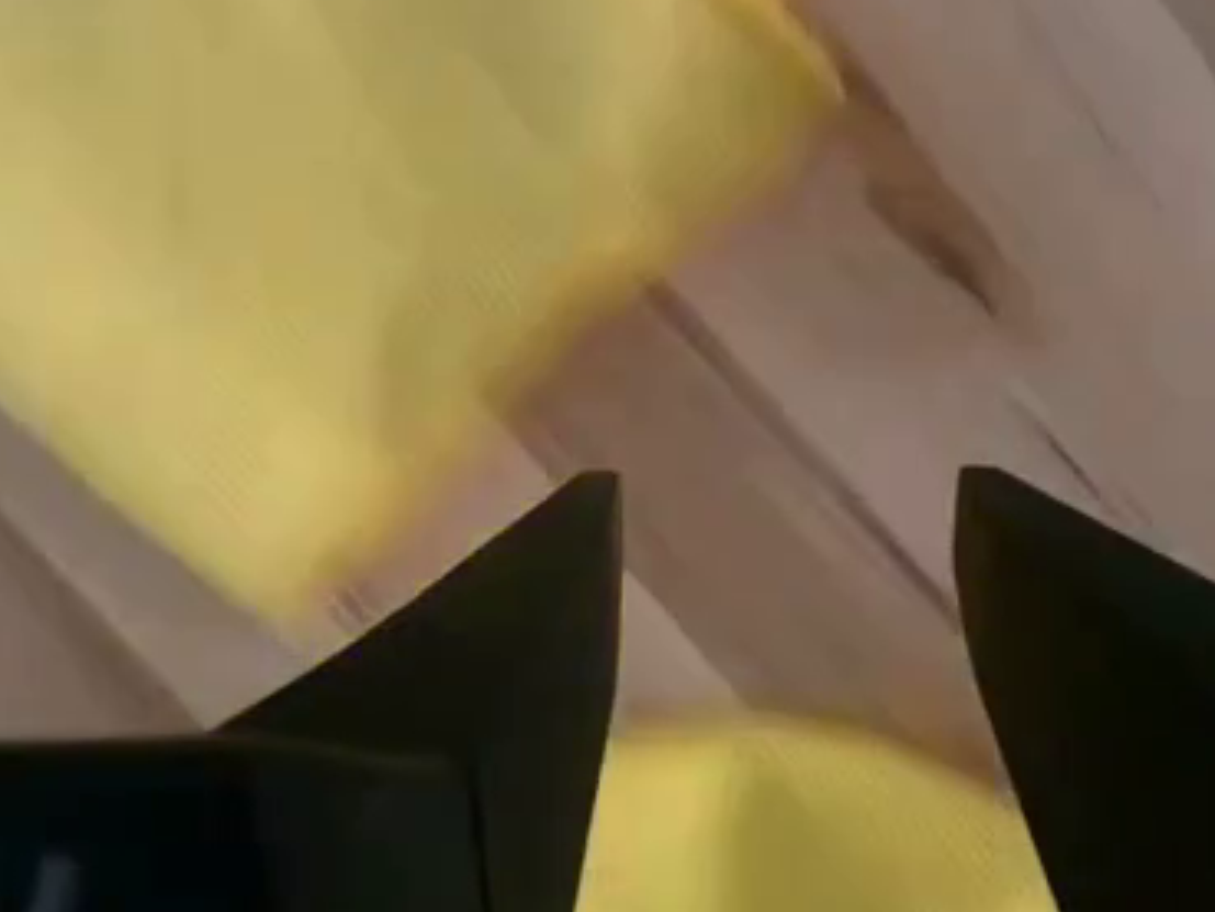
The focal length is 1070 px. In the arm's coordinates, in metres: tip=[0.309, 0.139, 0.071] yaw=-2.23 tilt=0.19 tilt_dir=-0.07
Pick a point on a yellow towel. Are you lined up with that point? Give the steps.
Yellow towel: at (242, 51)
Where the gripper would land: (808, 353)
Error right in the image ~ -0.096 m
Error up in the image ~ 0.051 m
Image right, in the arm's axes = (cos(yaw), sin(yaw)) = (cos(-2.23), sin(-2.23)) = (-0.612, -0.790)
Image up, in the arm's axes = (-sin(yaw), cos(yaw)) = (0.790, -0.612)
Move = error right * image right + error up * image up = -0.096 * (-0.612, -0.790) + 0.051 * (0.790, -0.612) = (0.099, 0.045) m
Goal = tip + move = (0.309, 0.139) + (0.099, 0.045) = (0.408, 0.184) m
Distance to move = sqrt(0.099**2 + 0.045**2) = 0.109 m
Lined up (within 0.02 m)? 0.109 >= 0.02, so no
